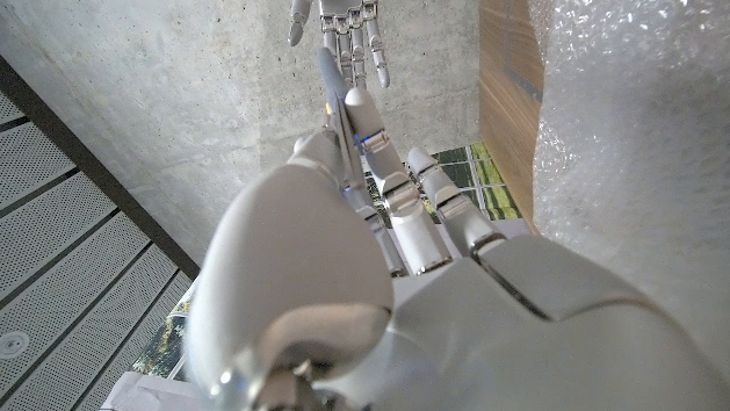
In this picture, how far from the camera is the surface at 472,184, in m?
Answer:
0.720 meters.
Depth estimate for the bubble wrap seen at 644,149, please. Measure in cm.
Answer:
20.1 centimeters.
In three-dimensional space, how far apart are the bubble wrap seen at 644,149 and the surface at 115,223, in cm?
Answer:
160.9 centimeters.
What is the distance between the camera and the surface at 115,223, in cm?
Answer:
111.9 centimeters.
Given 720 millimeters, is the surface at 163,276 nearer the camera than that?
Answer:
No.
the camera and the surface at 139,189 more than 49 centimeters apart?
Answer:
Yes.
